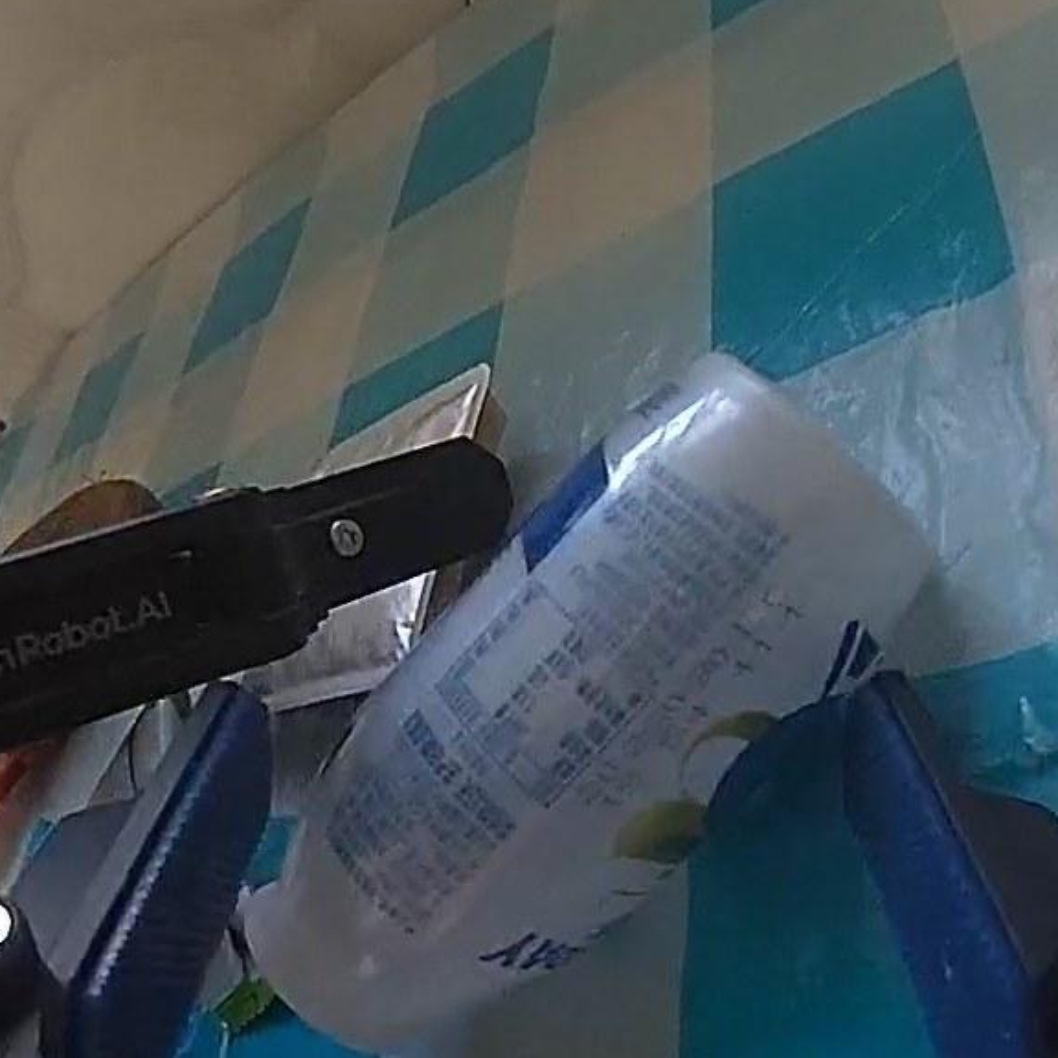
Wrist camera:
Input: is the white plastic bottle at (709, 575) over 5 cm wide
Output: Nope.
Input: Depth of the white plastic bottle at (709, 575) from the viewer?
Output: Roughly 11.0 cm.
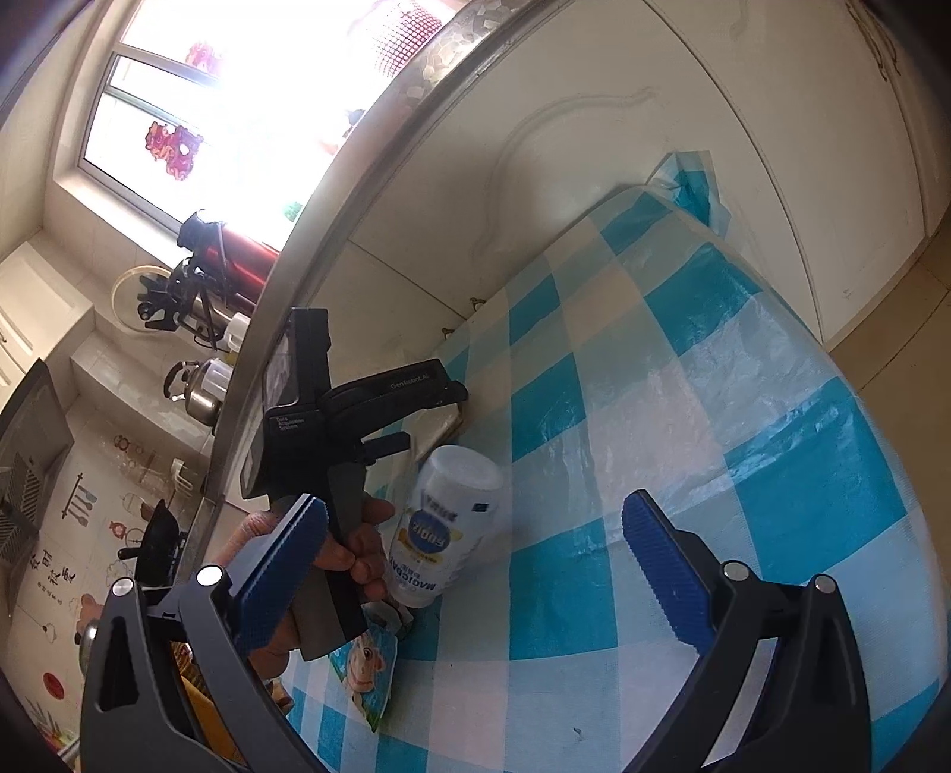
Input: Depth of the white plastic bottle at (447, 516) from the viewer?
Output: Roughly 15.8 cm.
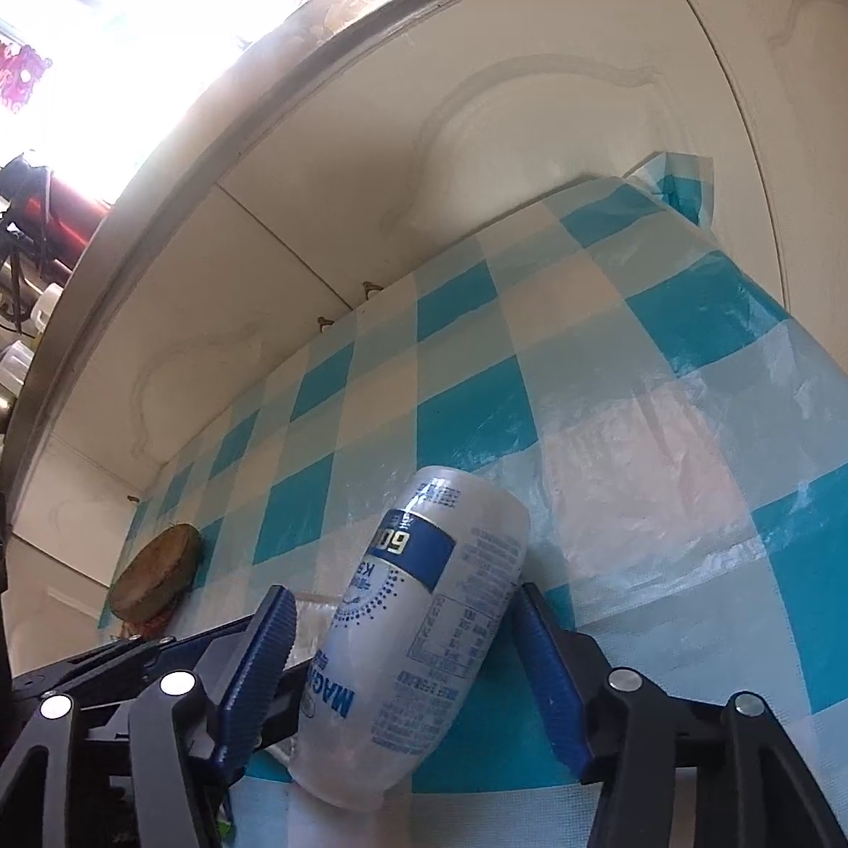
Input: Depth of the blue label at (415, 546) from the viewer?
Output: Roughly 10.8 cm.
